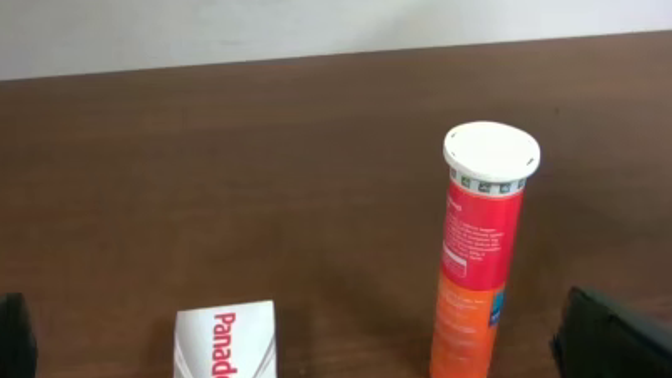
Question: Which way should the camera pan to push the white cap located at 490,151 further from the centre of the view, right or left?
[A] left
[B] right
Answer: [A] left

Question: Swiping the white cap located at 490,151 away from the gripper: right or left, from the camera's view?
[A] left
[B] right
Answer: [B] right

